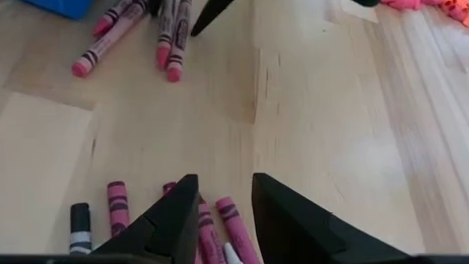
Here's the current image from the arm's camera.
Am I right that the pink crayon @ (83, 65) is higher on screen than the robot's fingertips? Yes.
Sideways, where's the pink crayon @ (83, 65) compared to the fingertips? Should be 7.3 cm to the left.
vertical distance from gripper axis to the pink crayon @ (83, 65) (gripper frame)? A correction of 2.5 cm up.
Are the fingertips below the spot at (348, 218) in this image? No.
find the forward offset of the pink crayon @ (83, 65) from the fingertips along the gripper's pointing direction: About 8.2 cm, forward only.
